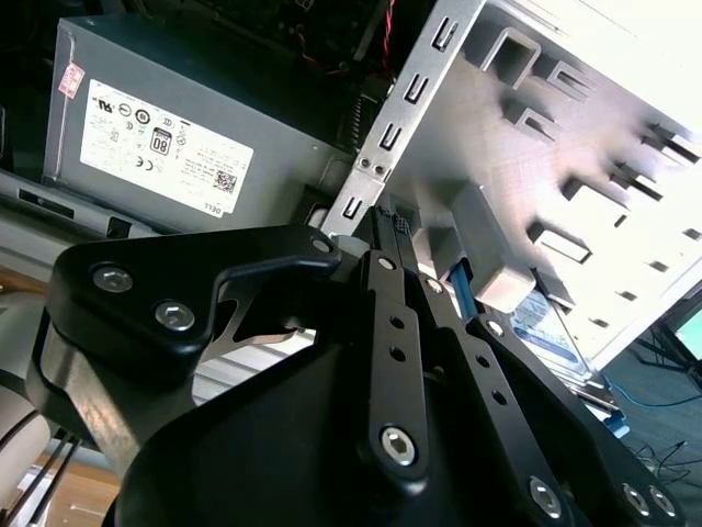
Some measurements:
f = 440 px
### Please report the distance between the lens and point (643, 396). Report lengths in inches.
64.2

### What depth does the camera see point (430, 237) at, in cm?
39.9

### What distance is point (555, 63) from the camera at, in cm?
29.9

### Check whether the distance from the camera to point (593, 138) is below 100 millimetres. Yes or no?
No.

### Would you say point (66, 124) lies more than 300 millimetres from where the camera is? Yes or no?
No.

